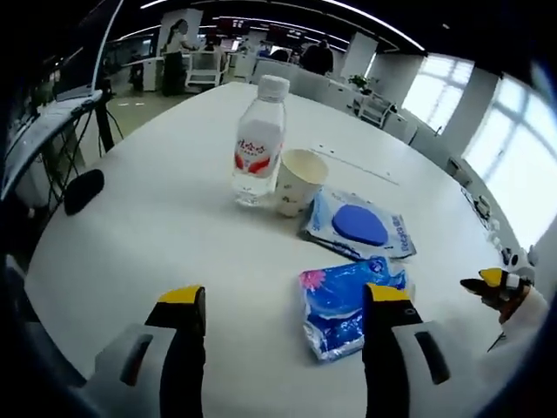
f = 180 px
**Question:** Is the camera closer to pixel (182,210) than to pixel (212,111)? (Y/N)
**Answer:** Y

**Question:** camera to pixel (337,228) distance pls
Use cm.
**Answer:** 27.0

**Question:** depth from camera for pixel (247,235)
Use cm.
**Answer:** 23.3

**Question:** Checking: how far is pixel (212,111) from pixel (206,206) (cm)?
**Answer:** 38.0

